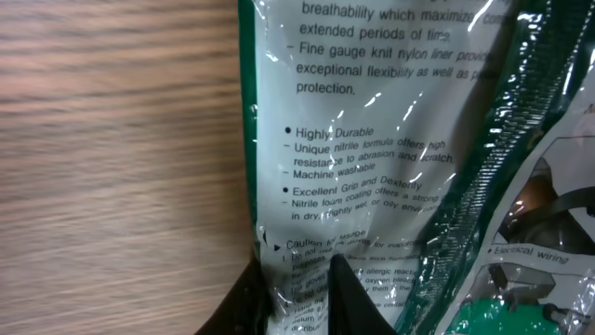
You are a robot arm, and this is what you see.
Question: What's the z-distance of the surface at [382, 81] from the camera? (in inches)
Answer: About 2.7 in.

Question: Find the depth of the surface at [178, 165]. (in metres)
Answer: About 0.078 m.

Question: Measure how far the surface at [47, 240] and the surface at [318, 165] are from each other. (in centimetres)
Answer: About 7.6 cm.

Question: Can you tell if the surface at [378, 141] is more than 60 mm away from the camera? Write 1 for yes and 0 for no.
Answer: 1

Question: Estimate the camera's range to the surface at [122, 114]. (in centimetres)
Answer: About 7.0 cm.

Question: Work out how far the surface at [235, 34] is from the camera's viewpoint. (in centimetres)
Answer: About 6.6 cm.

